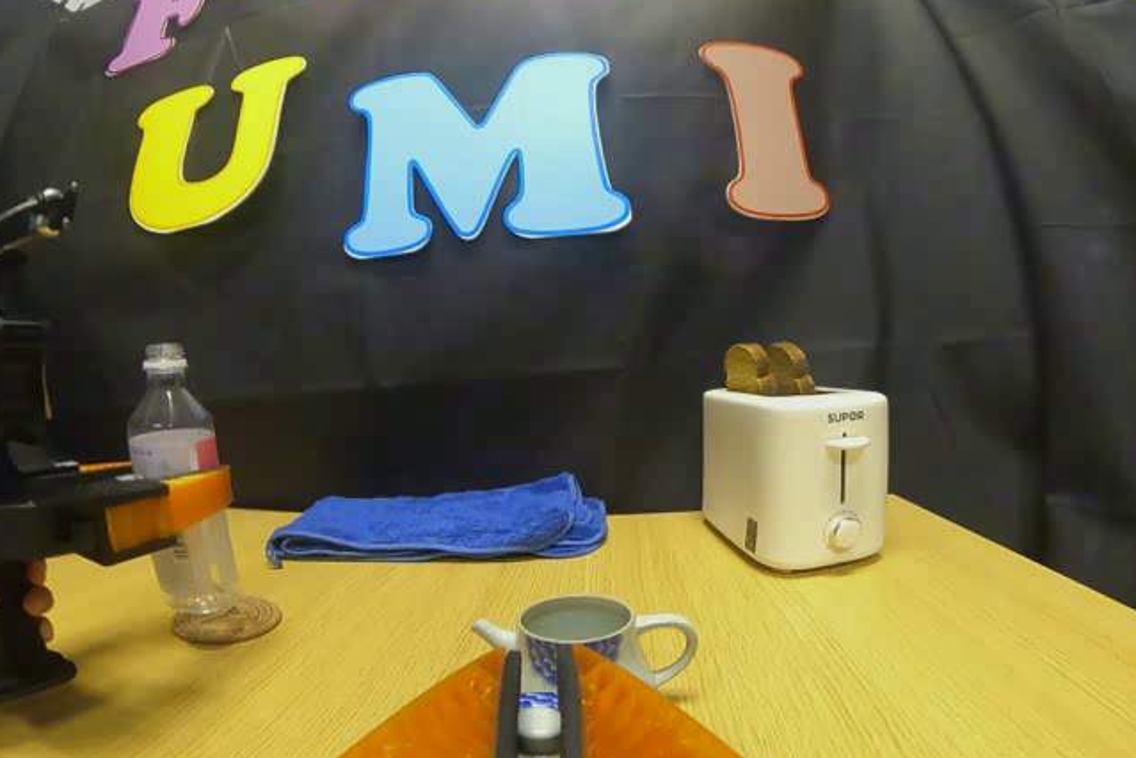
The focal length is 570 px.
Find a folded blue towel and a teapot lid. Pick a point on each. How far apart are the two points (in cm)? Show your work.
Folded blue towel: pixel (441, 524), depth ≈ 56.7 cm
Teapot lid: pixel (541, 723), depth ≈ 10.1 cm
Difference across the image ≈ 11.4 cm
Depth difference = 56.7 - 10.1 = 46.6 cm
Straight-line distance = √(difference across the image² + depth difference²) = √(11.4² + 46.6²) = 48.0 cm
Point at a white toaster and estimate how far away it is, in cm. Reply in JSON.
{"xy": [797, 474], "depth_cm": 42.2}
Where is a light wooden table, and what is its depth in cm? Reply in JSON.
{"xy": [957, 678], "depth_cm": 22.3}
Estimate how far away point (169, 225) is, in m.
0.661
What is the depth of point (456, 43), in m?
0.666
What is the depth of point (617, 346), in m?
0.669
